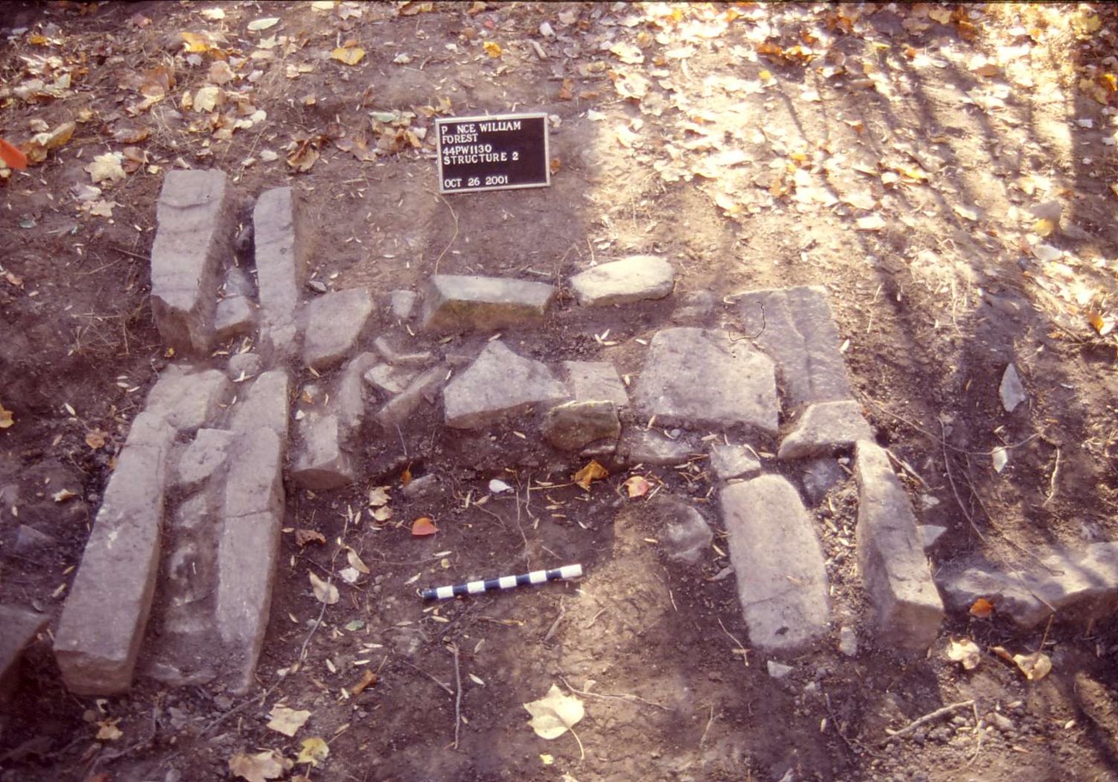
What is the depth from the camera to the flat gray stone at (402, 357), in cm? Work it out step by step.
Edge pixels: (371, 343), (431, 361)
Real size across the line of sight ≈ 24.5 cm
Apparent size = sqrt((431 - 371)^2 + (361 - 343)^2) = 63 px
Focal length ≈ 860 px
Depth = focal length * real size / apparent size = 860 * 24.5 / 63 = 334.4 cm
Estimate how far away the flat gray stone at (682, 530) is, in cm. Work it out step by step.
Edge pixels: (682, 499), (682, 565)
Real size across the line of sight ≈ 23.1 cm
Apparent size = 565 - 499 = 66 px
Depth = focal length * real size / apparent size = 860 * 23.1 / 66 = 301.0 cm
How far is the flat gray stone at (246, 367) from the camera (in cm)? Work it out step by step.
Edge pixels: (227, 366), (261, 366)
Real size across the line of sight ≈ 13.6 cm
Apparent size = 261 - 227 = 34 px
Depth = focal length * real size / apparent size = 860 * 13.6 / 34 = 344.0 cm
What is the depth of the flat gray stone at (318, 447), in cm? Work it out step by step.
Edge pixels: (322, 414), (322, 490)
Real size across the line of sight ≈ 28.0 cm
Apparent size = 490 - 414 = 76 px
Depth = focal length * real size / apparent size = 860 * 28.0 / 76 = 316.8 cm
